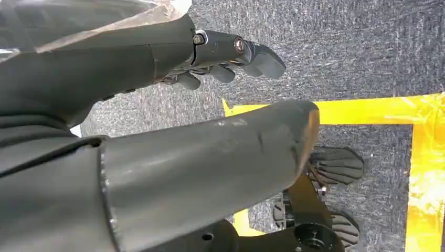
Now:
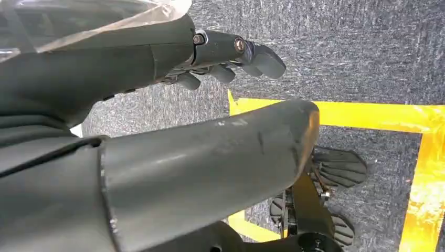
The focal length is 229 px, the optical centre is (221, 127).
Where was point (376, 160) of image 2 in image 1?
[372, 155]
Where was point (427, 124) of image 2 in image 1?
[417, 114]
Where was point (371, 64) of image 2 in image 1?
[356, 61]
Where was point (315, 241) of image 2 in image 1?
[312, 231]
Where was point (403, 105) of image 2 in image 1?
[391, 98]
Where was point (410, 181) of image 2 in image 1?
[407, 172]
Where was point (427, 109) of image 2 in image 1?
[414, 99]
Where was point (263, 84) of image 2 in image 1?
[256, 90]
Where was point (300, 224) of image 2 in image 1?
[297, 217]
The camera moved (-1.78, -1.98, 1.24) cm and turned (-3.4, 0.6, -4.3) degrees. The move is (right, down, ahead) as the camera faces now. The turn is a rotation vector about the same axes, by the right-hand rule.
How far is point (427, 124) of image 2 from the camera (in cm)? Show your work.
Match in image 1: (417, 114)
Lens distortion: small
Without the rotation = (417, 114) rotated by (3.4, -0.6, 4.3) degrees = (414, 115)
Shift in x = 414 − 427 = -13 px
Pixels from centre = 414 − 221 = 193 px
Depth = (focal length × move right − pixels from centre × move ahead) / shift = (229 × (-1.78) − 193 × 1.24) / (-13) = (-407.62 − 239.32) / (-13) = -646.94 / (-13) = 49.8 cm
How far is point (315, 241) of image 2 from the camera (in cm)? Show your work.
Match in image 1: (312, 231)
Lens distortion: small
Without the rotation = (312, 231) rotated by (3.4, -0.6, 4.3) degrees = (300, 221)
Shift in y = 221 − 241 = -20 px
Pixels from centre = 221 − 127 = 94 px
Depth = (focal length × move down − pixels from centre × move ahead) / shift = (229 × (-1.98) − 94 × 1.24) / (-20) = (-453.42 − 116.56) / (-20) = -569.98 / (-20) = 28.5 cm
